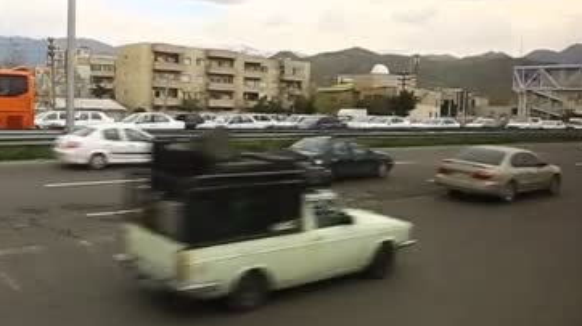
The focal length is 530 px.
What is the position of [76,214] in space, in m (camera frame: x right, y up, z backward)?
(-3.90, -0.94, -9.35)

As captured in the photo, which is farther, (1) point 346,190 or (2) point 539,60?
(2) point 539,60

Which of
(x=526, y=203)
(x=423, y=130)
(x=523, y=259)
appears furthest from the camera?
(x=423, y=130)

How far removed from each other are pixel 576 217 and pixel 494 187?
5.71 feet

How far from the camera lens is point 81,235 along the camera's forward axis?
26.0 feet

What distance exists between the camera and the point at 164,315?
5.21 m

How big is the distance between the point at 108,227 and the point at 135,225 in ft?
10.3

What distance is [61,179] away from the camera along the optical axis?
13205mm

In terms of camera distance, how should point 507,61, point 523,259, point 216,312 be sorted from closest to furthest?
point 216,312 < point 523,259 < point 507,61

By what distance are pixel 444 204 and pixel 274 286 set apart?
25.4ft

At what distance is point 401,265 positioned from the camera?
7.45m

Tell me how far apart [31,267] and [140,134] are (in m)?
10.5

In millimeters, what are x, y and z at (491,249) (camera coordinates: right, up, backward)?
(3001, -1311, -8607)

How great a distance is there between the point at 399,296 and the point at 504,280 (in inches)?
63.9

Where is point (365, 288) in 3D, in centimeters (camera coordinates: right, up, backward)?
(85, -147, -648)

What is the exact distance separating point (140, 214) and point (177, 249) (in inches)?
35.4

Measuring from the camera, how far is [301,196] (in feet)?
19.2

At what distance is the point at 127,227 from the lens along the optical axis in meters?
5.89

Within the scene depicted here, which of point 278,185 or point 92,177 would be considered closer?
point 278,185

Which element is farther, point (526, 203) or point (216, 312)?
point (526, 203)

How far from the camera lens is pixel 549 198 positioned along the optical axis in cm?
1405

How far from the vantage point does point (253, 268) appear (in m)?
5.39

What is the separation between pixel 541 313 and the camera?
19.5 ft
